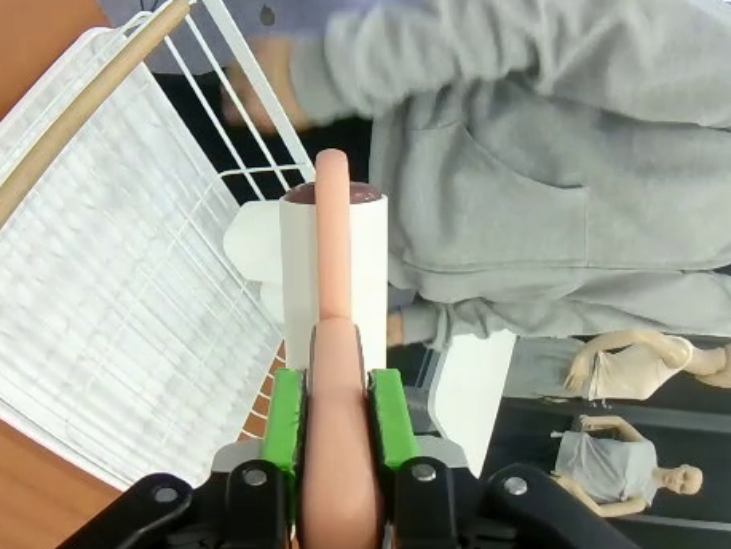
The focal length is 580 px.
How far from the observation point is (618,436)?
2647 millimetres

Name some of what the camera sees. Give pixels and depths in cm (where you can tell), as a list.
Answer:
- roller (334,259): 16.9 cm
- white wire dish rack (64,289)

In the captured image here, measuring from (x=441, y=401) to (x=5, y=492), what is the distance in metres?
0.912

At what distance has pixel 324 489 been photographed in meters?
0.115

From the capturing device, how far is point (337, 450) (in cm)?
12.4

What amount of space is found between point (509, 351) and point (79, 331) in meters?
1.410

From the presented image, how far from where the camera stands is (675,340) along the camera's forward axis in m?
1.805

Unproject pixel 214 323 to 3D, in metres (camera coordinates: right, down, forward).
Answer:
(-0.163, 0.054, 0.613)

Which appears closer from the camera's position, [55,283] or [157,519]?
[157,519]

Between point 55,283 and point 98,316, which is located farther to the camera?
point 98,316

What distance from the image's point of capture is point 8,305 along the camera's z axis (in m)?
0.388

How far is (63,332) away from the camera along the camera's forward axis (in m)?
0.438

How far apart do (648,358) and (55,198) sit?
6.268 ft

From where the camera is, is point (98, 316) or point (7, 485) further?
point (98, 316)

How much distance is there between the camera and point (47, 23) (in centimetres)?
38.7

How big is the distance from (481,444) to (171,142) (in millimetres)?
1235

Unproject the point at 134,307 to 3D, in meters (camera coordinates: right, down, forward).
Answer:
(-0.215, 0.032, 0.510)

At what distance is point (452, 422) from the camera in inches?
49.39
